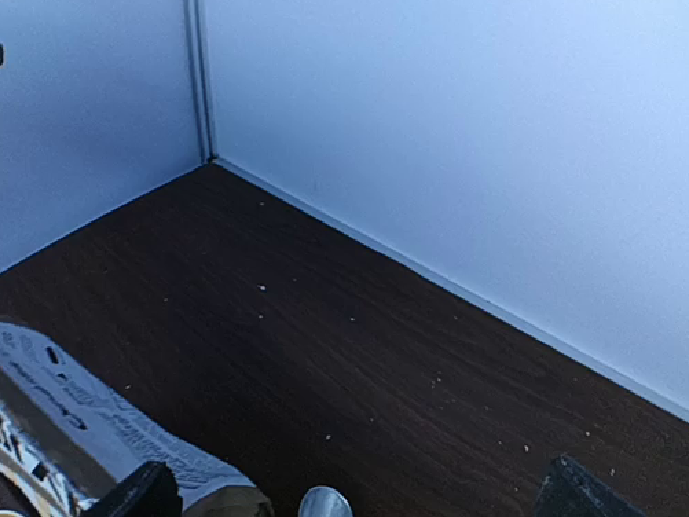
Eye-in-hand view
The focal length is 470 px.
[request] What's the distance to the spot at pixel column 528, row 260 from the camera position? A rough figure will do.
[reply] 23 in.
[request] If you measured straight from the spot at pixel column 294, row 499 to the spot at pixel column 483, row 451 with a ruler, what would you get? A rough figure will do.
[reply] 8 in.
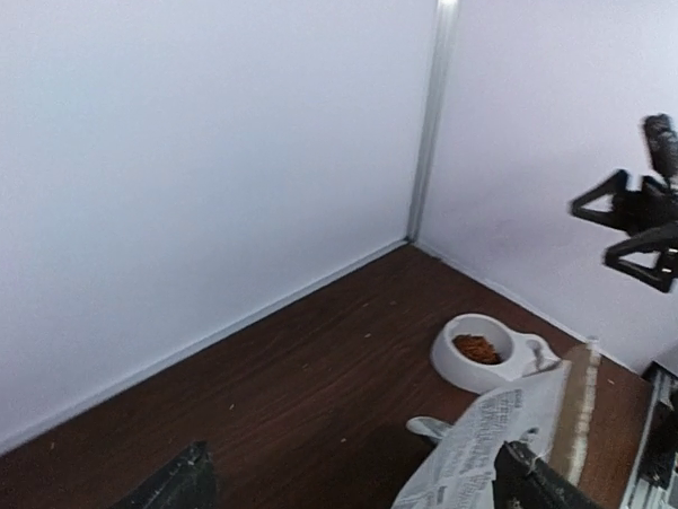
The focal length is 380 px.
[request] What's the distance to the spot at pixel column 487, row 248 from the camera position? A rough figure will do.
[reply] 35 in.
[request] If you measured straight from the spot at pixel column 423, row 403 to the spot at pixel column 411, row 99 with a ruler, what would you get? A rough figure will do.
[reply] 25 in.
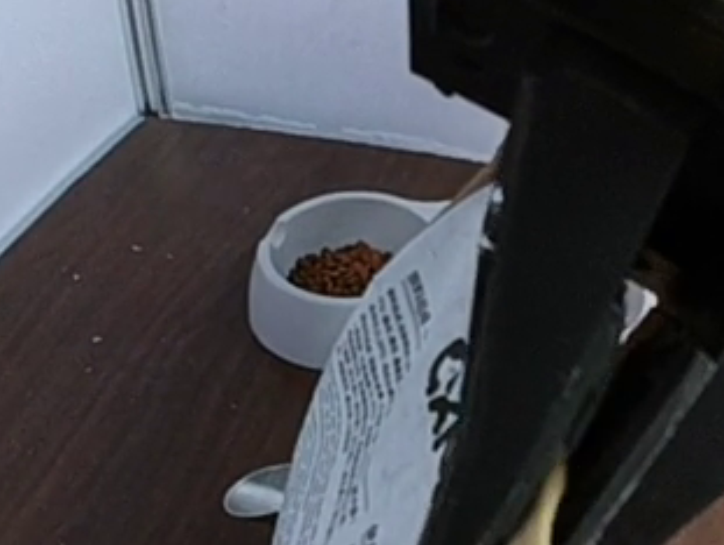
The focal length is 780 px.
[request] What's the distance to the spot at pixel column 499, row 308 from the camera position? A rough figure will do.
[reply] 3 in.
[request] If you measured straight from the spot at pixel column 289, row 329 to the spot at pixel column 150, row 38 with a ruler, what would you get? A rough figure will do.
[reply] 19 in.
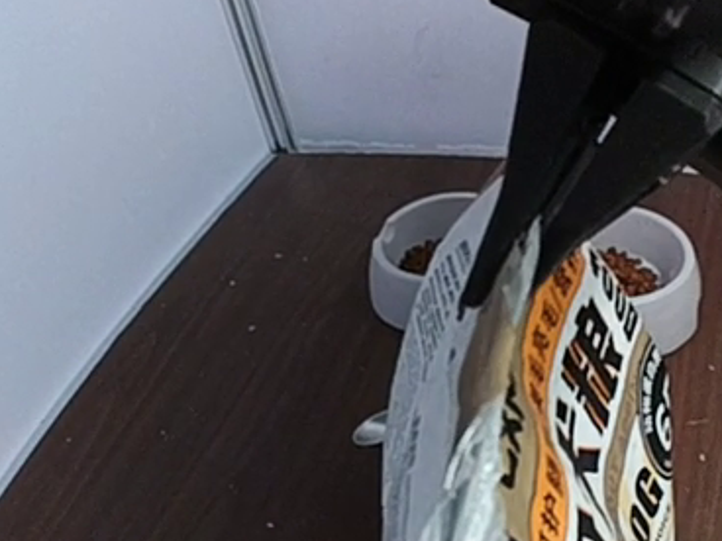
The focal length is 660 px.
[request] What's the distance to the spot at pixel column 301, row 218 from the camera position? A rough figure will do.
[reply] 31 in.
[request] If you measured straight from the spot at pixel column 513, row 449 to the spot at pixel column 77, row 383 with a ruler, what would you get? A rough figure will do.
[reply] 24 in.
